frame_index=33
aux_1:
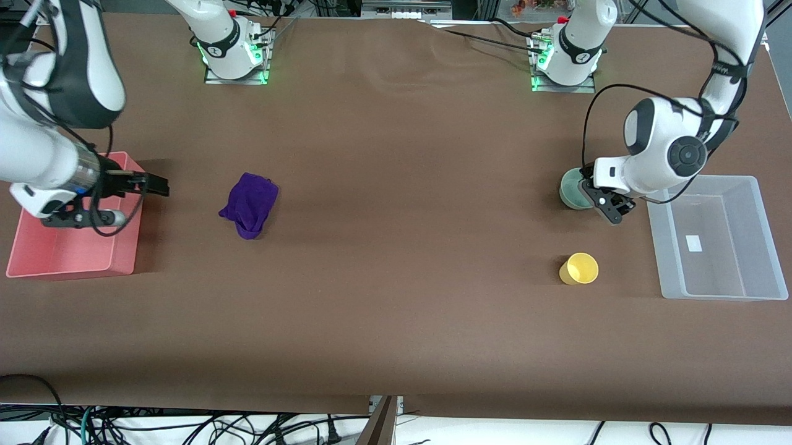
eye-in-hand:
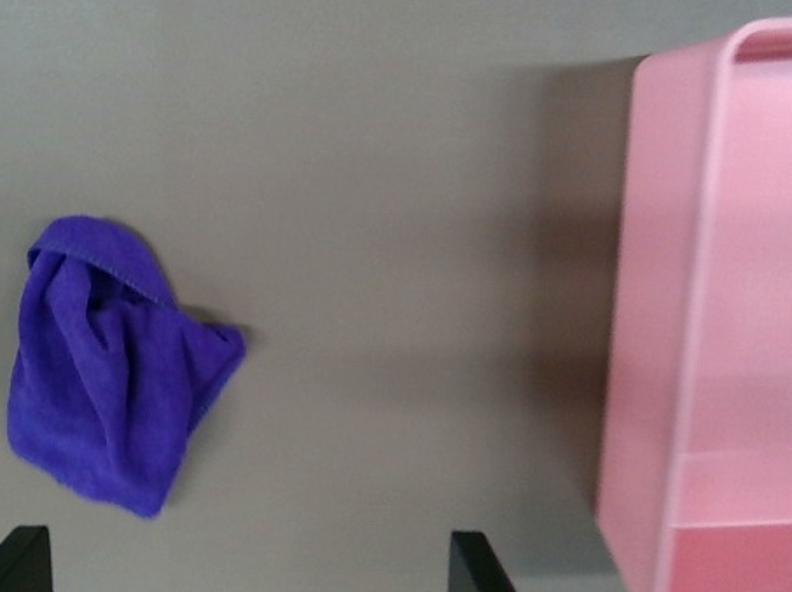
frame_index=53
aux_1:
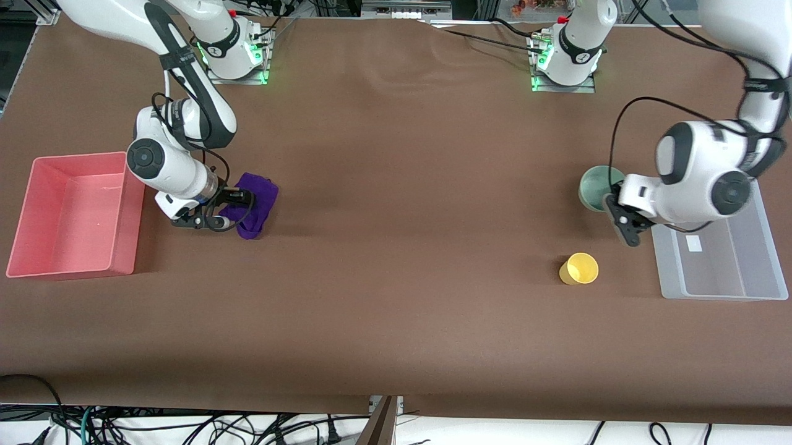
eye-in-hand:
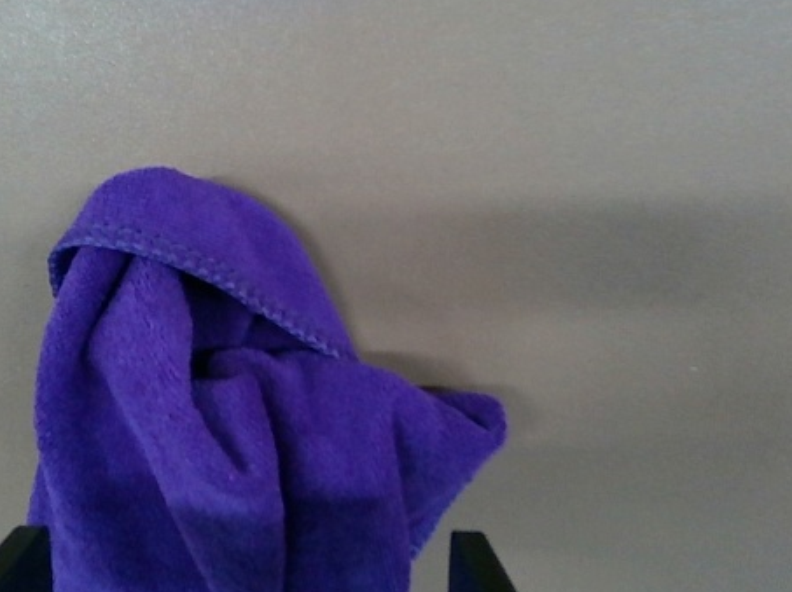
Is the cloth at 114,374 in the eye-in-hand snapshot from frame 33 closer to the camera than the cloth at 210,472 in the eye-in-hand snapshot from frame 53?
nope
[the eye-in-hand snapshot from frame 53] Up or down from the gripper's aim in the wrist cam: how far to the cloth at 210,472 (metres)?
up by 0.021 m
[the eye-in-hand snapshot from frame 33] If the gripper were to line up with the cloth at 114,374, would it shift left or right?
left
